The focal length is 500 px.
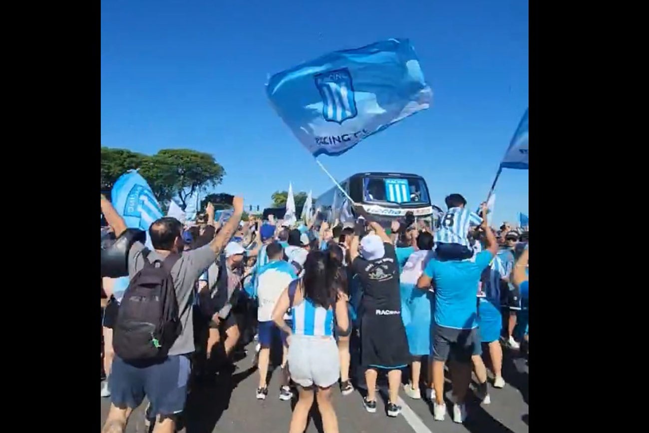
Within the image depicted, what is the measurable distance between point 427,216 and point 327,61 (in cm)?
1210

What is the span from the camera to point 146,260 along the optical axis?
137 inches

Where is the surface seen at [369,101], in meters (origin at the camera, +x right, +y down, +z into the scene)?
(0.48, -1.23, 5.36)

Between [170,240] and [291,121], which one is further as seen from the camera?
[291,121]

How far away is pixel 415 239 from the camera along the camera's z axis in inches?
247

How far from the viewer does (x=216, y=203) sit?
15.4 ft

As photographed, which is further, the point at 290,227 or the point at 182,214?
the point at 290,227

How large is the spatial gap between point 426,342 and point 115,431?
303 centimetres

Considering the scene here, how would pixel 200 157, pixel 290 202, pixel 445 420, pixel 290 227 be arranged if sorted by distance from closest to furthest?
pixel 445 420, pixel 290 227, pixel 290 202, pixel 200 157

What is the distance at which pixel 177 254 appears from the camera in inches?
139

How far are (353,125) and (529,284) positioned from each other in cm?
264

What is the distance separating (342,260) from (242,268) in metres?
1.66

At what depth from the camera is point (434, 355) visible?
4.71m

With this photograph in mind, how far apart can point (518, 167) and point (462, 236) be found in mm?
1198

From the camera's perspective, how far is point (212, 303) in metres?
5.34

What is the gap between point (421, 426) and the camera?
444 cm

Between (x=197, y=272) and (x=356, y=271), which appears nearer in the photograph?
(x=197, y=272)

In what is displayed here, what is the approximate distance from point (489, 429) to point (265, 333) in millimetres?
2348

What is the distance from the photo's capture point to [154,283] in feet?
10.8

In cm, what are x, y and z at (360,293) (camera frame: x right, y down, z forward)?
(38, 82, 530)

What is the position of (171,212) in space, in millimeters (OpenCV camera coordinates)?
(-1749, -52, 5723)

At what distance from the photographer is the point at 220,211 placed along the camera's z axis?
7996mm

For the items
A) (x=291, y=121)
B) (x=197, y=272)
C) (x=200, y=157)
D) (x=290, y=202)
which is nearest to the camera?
(x=197, y=272)
